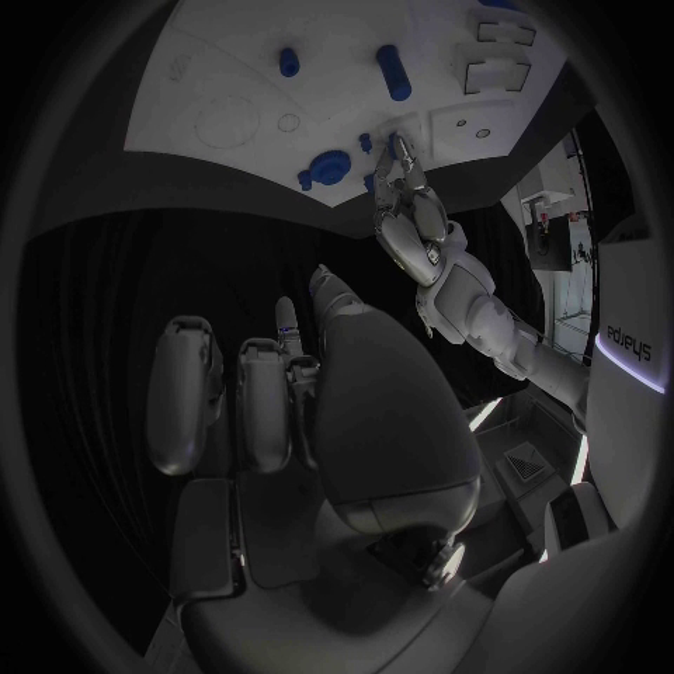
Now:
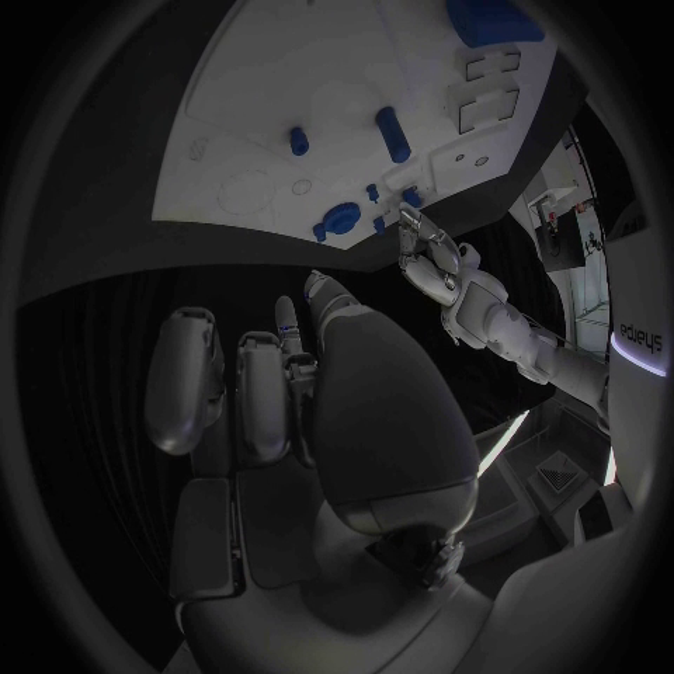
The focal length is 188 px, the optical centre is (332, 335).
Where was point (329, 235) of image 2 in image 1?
[315, 185]
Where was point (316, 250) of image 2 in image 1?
[300, 203]
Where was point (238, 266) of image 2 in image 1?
[215, 212]
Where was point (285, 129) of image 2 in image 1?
[276, 49]
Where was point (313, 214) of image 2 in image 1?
[300, 158]
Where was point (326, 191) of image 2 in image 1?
[315, 133]
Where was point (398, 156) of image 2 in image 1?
[396, 92]
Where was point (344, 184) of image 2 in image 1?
[336, 128]
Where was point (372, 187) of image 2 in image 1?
[366, 136]
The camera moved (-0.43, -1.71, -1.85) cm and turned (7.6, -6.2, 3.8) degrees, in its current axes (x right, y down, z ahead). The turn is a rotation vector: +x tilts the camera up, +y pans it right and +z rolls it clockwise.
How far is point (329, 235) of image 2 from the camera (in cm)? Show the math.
Same point in image 1: (315, 185)
Lens distortion: too large to triangulate
Estimated depth ≈ 35.5 cm
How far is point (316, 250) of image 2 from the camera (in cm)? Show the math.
Same point in image 1: (300, 203)
Lens distortion: too large to triangulate
Estimated depth ≈ 42.4 cm
